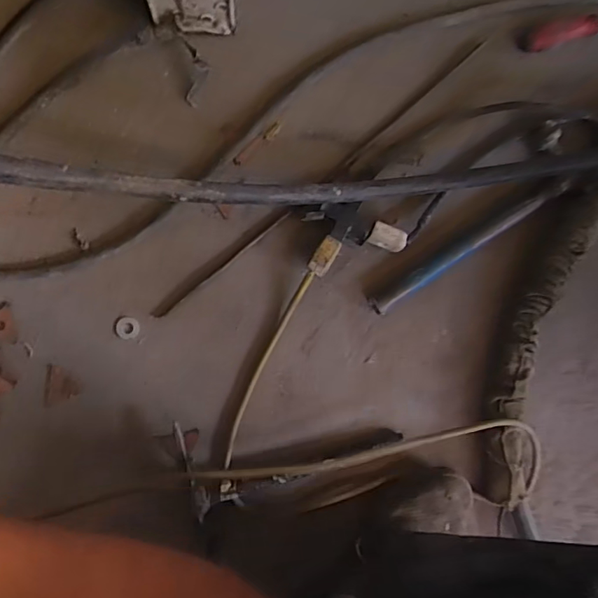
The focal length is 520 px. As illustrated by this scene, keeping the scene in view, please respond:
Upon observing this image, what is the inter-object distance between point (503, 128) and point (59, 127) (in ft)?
1.63

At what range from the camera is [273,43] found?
57.0 cm

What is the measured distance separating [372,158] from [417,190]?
0.211ft

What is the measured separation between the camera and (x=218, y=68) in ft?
1.83

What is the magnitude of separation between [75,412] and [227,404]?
0.16m

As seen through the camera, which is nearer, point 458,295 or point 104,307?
point 104,307

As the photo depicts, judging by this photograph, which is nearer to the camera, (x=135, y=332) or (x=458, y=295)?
(x=135, y=332)

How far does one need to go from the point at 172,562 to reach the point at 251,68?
0.48 metres

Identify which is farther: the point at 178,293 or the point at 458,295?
the point at 458,295

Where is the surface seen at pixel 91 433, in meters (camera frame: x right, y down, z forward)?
(-0.219, 0.142, 0.548)

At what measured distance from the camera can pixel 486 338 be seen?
23.28 inches

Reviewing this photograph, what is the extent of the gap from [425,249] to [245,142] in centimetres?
23.7

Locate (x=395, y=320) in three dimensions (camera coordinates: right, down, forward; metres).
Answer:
(0.110, 0.024, 0.594)

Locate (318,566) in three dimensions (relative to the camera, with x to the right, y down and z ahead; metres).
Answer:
(0.020, 0.268, 0.521)

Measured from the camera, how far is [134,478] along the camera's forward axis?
0.55 metres

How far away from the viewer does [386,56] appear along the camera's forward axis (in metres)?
0.58

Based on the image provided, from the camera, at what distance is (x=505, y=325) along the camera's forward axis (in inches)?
23.25

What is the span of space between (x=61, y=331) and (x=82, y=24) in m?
0.32

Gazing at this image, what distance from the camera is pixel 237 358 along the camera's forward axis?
0.56 meters

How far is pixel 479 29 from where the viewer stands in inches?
23.83

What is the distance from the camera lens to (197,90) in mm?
547
